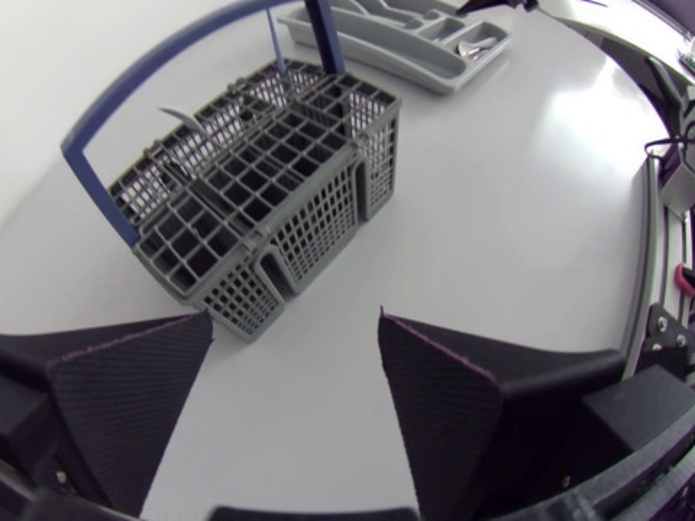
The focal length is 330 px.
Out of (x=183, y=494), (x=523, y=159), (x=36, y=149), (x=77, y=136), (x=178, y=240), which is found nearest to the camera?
(x=77, y=136)

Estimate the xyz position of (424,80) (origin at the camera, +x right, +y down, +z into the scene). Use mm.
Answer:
(112, -243, 392)

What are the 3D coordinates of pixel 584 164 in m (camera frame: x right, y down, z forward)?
(0.326, -0.120, 0.347)

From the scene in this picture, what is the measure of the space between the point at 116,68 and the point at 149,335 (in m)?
0.693

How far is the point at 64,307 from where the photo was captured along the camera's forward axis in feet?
0.983

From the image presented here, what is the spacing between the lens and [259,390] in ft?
0.851

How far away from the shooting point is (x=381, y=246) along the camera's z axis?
1.028 feet

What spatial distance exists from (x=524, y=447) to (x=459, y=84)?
448 millimetres

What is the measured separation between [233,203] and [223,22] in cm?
11.5

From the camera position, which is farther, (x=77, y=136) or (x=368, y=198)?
(x=368, y=198)

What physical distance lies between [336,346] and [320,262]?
0.248 ft

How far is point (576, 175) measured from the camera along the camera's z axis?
33.9cm

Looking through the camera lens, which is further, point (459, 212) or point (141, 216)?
point (459, 212)

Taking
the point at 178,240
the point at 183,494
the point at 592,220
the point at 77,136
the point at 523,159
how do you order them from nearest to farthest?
the point at 77,136 < the point at 178,240 < the point at 183,494 < the point at 592,220 < the point at 523,159

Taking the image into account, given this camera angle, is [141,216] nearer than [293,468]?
Yes

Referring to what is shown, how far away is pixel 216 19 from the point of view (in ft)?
0.457

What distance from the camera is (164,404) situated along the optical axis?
0.063 metres

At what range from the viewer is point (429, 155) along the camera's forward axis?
361 millimetres

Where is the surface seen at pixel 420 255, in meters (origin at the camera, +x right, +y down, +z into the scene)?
(0.070, -0.004, 0.307)

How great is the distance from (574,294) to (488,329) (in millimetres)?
107

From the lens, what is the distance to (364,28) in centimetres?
46.5

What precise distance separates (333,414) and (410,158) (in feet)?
0.919

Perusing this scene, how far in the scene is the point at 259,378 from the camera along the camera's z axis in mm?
264
